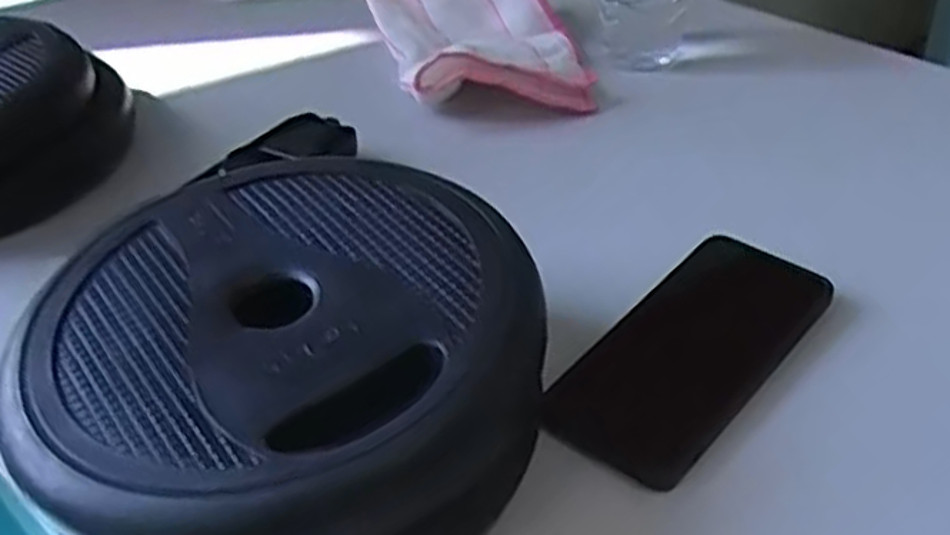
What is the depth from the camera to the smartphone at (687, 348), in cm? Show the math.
Edges: (772, 255), (594, 460)
Real size across the line of sight ≈ 12.9 cm
Apparent size = sqrt((772 - 594)^2 + (460 - 255)^2) = 271 px
Focal length ≈ 930 px
Distance = focal length * real size / apparent size = 930 * 12.9 / 271 = 44.3 cm
